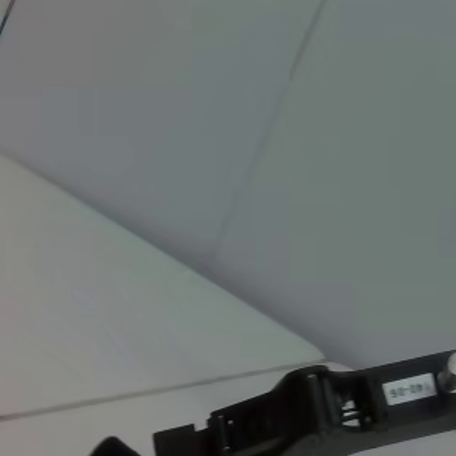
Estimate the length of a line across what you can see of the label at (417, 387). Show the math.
Actual size ≈ 2.2 cm
Endpoints: (384, 395), (435, 383)
Size in the image = sqrt((435 - 384)^2 + (395 - 383)^2) = 52 px
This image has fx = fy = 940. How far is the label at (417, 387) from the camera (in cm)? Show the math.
Distance from the camera = focal length * actual size / size in the image = 940 * 2.2 / 52 = 39.8 cm
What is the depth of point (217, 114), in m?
1.029
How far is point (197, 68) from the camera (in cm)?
104.5
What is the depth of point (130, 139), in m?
1.077
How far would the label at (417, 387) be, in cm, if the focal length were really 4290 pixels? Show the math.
Distance from the camera = focal length * actual size / size in the image = 4290 * 2.2 / 52 = 181.5 cm
